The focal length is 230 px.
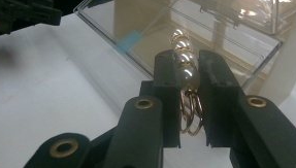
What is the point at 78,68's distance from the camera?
0.363 meters

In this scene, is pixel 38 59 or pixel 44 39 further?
pixel 44 39

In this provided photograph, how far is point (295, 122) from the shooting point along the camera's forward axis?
0.257m

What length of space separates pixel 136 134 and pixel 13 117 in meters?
0.295

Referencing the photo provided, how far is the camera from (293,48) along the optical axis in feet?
0.612

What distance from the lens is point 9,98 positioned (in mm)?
328

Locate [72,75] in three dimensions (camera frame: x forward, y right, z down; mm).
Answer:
(351, -112, -13)

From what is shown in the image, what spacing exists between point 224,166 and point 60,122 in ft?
0.654

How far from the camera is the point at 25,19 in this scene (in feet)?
1.085

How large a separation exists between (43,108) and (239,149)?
0.287m

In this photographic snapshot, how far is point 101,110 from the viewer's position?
0.298 metres

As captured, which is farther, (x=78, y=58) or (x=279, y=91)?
(x=78, y=58)

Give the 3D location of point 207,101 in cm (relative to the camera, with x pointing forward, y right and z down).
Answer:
(8.4, 2.3, 0.7)

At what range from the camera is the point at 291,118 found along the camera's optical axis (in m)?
0.261

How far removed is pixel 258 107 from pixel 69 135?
5.7 centimetres

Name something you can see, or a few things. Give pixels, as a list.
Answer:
- tray [200,31]
- pearls [183,54]

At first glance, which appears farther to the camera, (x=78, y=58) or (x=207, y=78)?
(x=78, y=58)

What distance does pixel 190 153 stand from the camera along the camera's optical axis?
0.796 feet
